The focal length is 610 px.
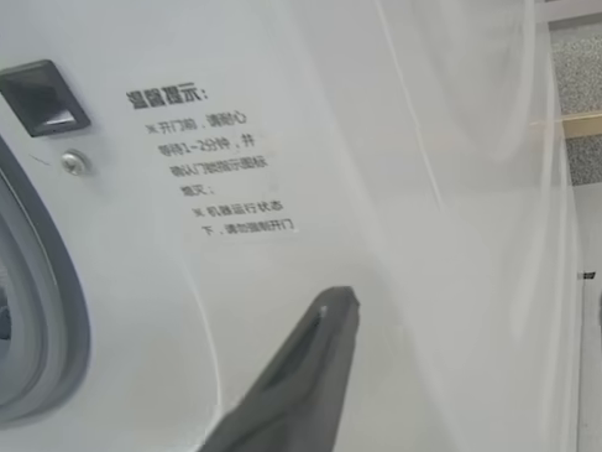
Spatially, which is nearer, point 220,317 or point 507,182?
point 220,317

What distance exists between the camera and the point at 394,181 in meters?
0.18

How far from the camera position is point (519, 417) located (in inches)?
12.50

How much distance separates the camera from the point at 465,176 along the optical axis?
0.25 m

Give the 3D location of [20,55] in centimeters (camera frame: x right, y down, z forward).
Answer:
(-7.8, -4.9, 19.8)

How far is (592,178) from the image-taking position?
2.639ft

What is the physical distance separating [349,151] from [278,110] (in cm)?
2.0

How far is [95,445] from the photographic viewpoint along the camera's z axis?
363 millimetres

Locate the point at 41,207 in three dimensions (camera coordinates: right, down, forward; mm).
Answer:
(-88, -7, 244)

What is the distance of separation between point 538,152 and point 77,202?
331mm

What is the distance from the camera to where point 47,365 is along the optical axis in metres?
0.32

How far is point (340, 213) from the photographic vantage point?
0.556ft

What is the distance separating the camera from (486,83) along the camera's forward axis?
0.30 meters

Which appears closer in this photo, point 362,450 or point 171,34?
point 171,34

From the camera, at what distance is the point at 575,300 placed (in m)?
0.58

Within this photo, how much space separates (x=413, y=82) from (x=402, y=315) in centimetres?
7.8

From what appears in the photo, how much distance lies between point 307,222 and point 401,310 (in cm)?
4.1

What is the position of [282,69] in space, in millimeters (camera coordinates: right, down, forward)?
(-4, -36, 148)

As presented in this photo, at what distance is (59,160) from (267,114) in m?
0.09

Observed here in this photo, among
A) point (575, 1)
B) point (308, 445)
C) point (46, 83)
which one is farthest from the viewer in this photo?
point (575, 1)

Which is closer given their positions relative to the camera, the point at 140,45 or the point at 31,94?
the point at 140,45

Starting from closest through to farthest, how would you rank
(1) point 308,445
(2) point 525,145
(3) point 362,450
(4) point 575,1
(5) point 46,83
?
(1) point 308,445 < (5) point 46,83 < (3) point 362,450 < (2) point 525,145 < (4) point 575,1

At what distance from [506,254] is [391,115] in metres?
0.16
